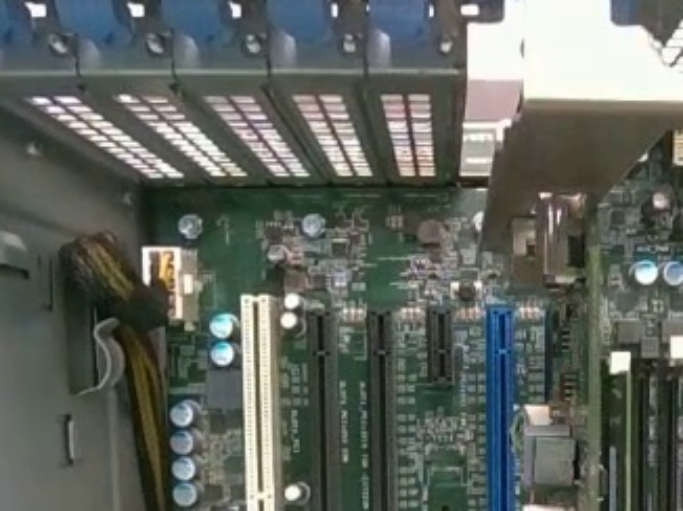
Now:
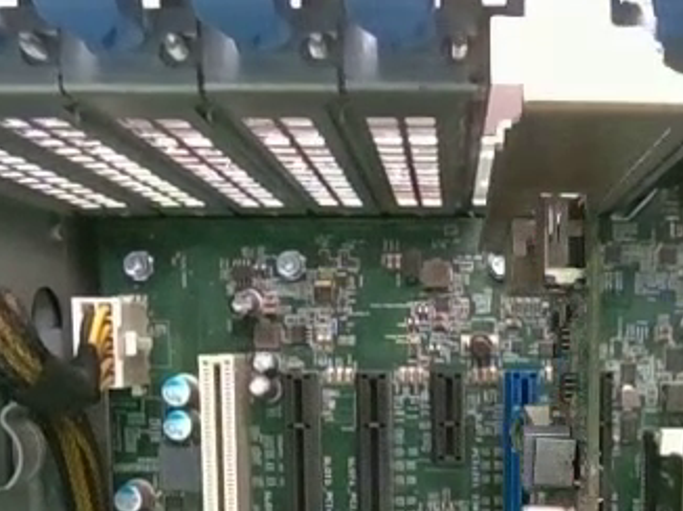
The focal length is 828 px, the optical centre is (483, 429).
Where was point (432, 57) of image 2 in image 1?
[428, 51]
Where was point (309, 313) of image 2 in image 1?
[328, 264]
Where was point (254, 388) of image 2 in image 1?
[284, 323]
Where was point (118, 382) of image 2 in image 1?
[178, 314]
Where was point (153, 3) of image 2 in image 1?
[237, 14]
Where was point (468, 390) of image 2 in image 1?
[457, 326]
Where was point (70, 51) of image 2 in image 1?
[180, 46]
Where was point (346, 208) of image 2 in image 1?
[359, 178]
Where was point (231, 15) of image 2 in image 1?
[294, 21]
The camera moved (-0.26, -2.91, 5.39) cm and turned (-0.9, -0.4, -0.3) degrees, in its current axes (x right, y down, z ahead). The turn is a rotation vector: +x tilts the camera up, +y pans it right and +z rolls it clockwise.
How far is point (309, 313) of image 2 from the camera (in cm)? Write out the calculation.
Same point in image 1: (328, 264)
Lens distortion: small
With the camera's turn undone = (328, 264) rotated by (0.9, 0.4, 0.3) degrees = (334, 250)
Disparity in y = 250 - 313 = -63 px
Pixels from centre = 250 - 429 = -179 px
Depth = (focal length × move down - pixels from centre × move ahead) / disparity = (828 × (-2.91) - (-179) × 5.39) / (-63) = (-2409.48 - (-964.81)) / (-63) = -1444.67 / (-63) = 22.9 cm
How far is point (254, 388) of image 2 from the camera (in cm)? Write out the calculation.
Same point in image 1: (284, 323)
Lens distortion: small
With the camera's turn undone = (284, 323) rotated by (0.9, 0.4, 0.3) degrees = (290, 309)
Disparity in y = 309 - 388 = -79 px
Pixels from centre = 309 - 429 = -120 px
Depth = (focal length × move down - pixels from centre × move ahead) / disparity = (828 × (-2.91) - (-120) × 5.39) / (-79) = (-2409.48 - (-646.8)) / (-79) = -1762.68 / (-79) = 22.3 cm
